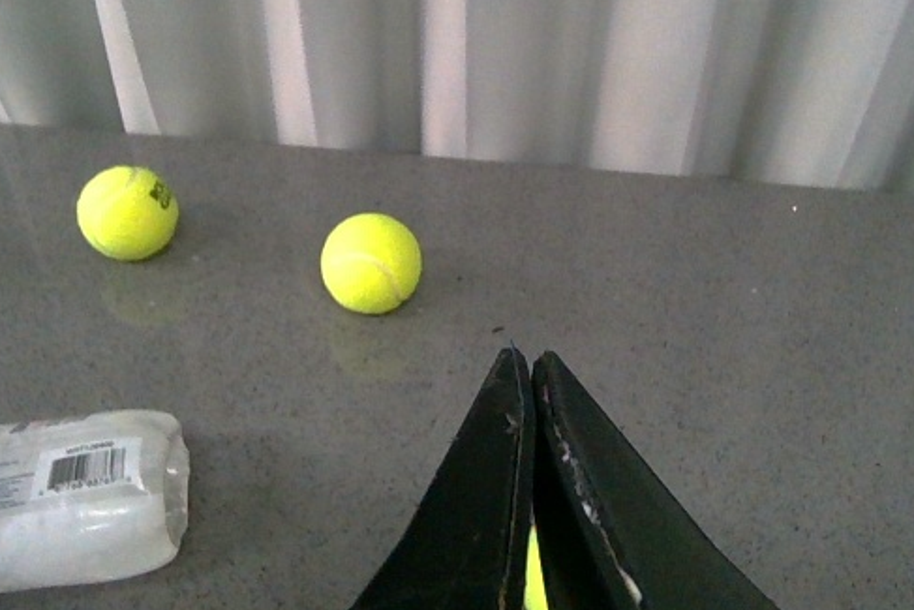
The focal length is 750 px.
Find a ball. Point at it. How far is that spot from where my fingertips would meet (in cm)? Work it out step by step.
Where the fingertips would meet: pixel (509, 372), depth ≈ 10.0 cm
Ball: pixel (372, 252), depth ≈ 48.3 cm
Ahead = object depth − fingertip depth = 48.3 − 10.0 = 38.3 cm
Right of the fingertips ≈ -5.8 cm
Down from the fingertips ≈ 0.9 cm
Total distance = √(ahead² + right² + down²) = √(38.3² + (-5.8)² + 0.9²) = 38.7 cm
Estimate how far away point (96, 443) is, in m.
0.349
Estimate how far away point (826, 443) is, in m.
0.430
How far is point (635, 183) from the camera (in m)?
0.667
